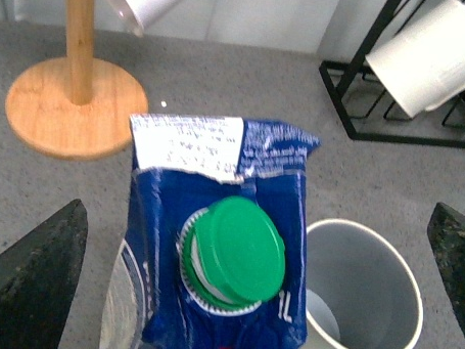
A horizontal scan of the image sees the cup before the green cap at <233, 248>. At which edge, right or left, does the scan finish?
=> left
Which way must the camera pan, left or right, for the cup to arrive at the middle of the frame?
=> right
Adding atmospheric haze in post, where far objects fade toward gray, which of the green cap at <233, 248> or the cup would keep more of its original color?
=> the green cap
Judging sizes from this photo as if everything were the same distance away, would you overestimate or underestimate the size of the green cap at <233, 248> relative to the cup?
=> overestimate
